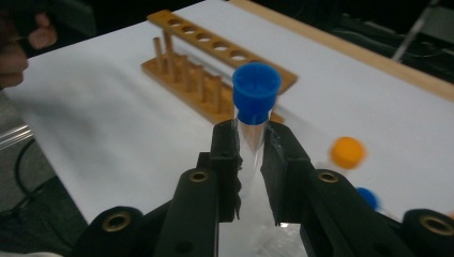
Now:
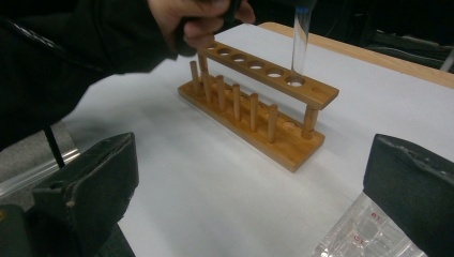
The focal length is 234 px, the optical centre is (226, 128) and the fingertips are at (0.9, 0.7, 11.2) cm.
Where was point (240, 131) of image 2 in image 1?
[203, 111]
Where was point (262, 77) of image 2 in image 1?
[226, 59]
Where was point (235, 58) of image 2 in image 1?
[200, 37]
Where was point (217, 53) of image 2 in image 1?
[182, 30]
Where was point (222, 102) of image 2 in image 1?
[186, 82]
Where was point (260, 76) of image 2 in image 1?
[224, 58]
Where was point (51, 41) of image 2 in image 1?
out of view
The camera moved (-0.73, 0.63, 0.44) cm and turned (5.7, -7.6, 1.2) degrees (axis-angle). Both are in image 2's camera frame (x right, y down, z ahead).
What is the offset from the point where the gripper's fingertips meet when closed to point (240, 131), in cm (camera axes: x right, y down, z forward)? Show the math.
Match in image 1: (203, 111)
Lens distortion: small
Corrected for the turn = (203, 111) rotated by (-5.7, 7.6, -1.2) degrees = (234, 135)
Disparity in x = 234 - 240 = -6 px, too small to triangulate
Depth ≈ 31.9 cm
Right of the camera = (x - centre x) * depth / focal length = (240 - 226) * 31.9 / 234 = 1.9 cm
Down from the camera = (y - centre y) * depth / focal length = (131 - 128) * 31.9 / 234 = 0.4 cm
From the fingertips = (right, down, depth) - fingertips = (1.9, 0.4, 31.9) - (0.9, 0.7, 11.2) = (1.0, -0.3, 20.7) cm
Between the fingers? no
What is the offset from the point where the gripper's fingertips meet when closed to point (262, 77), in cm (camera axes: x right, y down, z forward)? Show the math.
Match in image 1: (226, 59)
Lens distortion: small
Corrected for the turn = (226, 59) rotated by (-5.7, 7.6, -1.2) degrees = (256, 83)
Disparity in x = 256 - 262 = -6 px, too small to triangulate
Depth ≈ 28.1 cm
Right of the camera = (x - centre x) * depth / focal length = (262 - 226) * 28.1 / 234 = 4.3 cm
Down from the camera = (y - centre y) * depth / focal length = (77 - 128) * 28.1 / 234 = -6.1 cm
From the fingertips = (right, down, depth) - fingertips = (4.3, -6.1, 28.1) - (0.9, 0.7, 11.2) = (3.4, -6.8, 16.9) cm
Between the fingers? no
